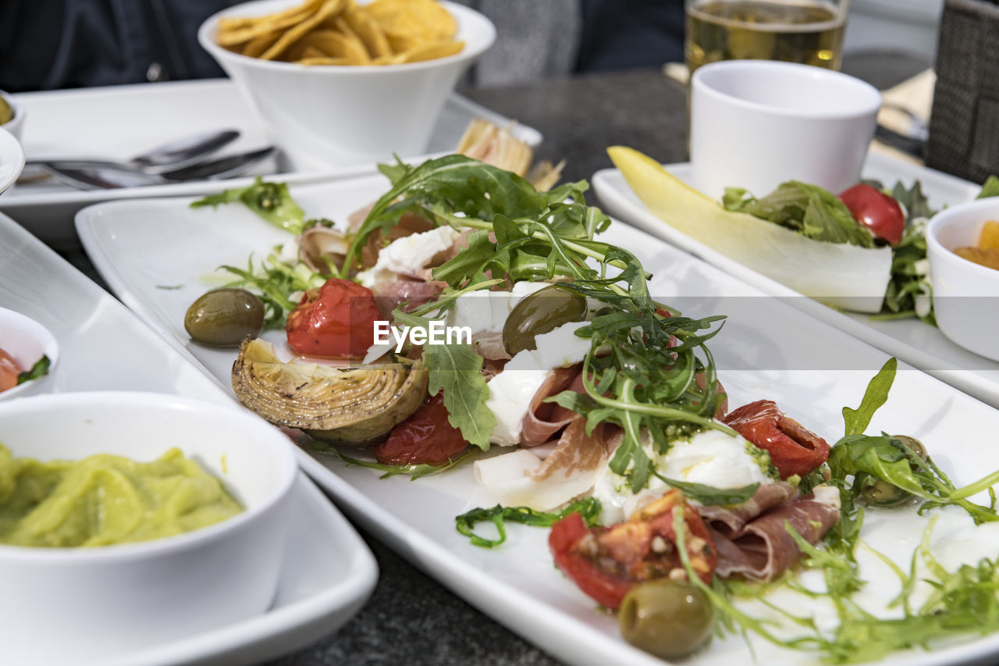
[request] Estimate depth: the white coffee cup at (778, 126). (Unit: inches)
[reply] 23.2 inches
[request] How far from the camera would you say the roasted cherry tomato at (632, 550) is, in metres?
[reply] 0.384 metres
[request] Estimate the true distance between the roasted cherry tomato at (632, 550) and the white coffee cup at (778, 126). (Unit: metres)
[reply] 0.264 metres
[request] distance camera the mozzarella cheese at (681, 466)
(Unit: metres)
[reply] 0.405 metres
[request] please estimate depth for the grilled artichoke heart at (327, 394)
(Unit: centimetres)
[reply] 44.3 centimetres
